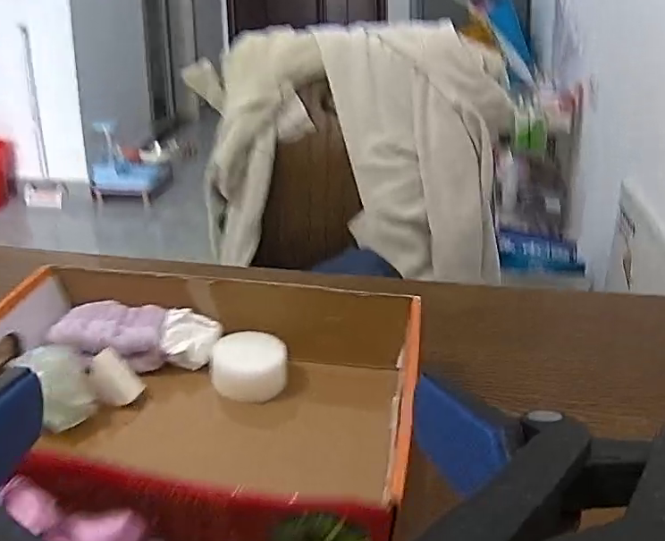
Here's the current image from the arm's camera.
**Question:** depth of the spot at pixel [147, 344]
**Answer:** 501 millimeters

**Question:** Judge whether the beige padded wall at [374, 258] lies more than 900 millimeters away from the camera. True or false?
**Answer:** Can't see any beige padded wall

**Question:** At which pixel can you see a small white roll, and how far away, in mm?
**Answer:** [117, 375], 468 millimeters

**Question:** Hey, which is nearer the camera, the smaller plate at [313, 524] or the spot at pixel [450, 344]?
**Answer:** Not found

